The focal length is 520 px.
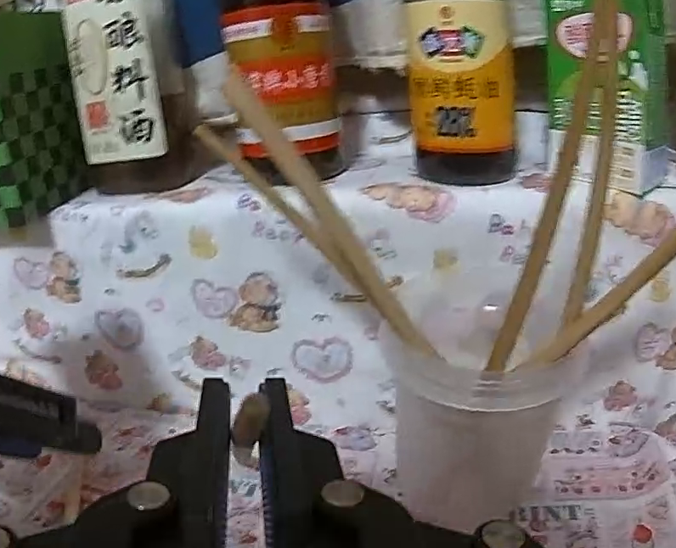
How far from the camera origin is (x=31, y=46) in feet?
0.833

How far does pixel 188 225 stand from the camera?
27.3 cm

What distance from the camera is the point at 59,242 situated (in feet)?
0.945

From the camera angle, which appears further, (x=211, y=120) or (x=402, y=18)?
(x=211, y=120)

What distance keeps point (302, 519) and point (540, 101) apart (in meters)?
0.320

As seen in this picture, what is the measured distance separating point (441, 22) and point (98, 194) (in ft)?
0.762

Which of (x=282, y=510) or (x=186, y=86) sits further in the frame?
(x=186, y=86)

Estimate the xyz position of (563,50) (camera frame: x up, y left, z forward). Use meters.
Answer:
(0.117, -0.127, 0.246)

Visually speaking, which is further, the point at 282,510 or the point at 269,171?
the point at 269,171

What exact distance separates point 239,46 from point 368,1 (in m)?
0.082

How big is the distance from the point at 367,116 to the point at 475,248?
0.470ft

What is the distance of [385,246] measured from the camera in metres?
0.267

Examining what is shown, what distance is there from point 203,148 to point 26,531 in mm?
268

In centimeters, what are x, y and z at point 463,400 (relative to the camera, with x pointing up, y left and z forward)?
(-4.8, -4.9, 19.0)

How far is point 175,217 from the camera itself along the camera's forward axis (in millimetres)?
273

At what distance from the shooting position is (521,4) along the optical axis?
273mm

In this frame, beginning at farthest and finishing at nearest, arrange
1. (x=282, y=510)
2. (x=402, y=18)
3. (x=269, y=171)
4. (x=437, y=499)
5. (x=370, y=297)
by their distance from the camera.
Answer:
(x=269, y=171), (x=402, y=18), (x=437, y=499), (x=370, y=297), (x=282, y=510)

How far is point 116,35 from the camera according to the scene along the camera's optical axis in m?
0.259

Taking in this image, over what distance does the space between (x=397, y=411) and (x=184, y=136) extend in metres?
0.210

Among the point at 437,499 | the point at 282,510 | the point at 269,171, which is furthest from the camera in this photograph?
the point at 269,171

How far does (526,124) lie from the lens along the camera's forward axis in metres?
0.319

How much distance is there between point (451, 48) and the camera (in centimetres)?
23.7

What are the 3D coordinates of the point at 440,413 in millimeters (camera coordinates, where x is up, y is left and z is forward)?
(-56, -42, 202)
